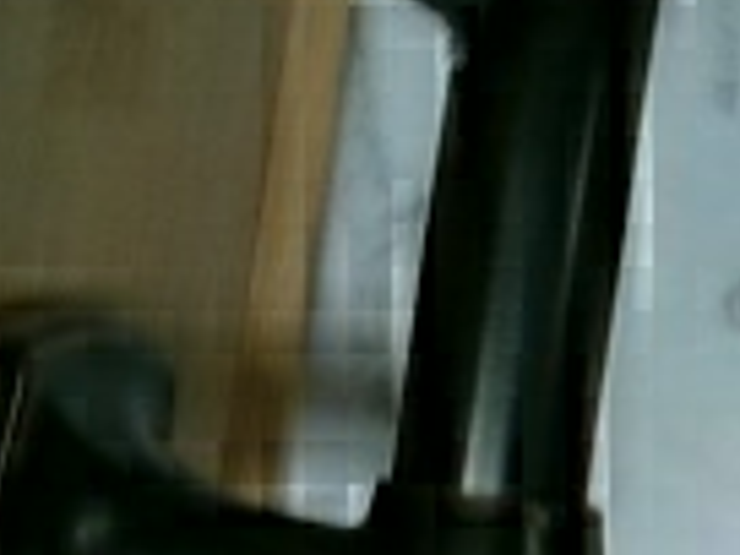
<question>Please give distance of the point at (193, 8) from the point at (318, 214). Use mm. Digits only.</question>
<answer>57</answer>
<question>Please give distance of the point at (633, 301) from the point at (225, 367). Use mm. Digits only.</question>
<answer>64</answer>
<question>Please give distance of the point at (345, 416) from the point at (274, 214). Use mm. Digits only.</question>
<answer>35</answer>
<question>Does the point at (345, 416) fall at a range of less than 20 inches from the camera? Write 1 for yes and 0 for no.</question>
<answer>1</answer>
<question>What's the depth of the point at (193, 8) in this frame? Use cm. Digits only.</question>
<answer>21.6</answer>
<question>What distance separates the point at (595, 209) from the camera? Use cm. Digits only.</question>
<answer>17.7</answer>
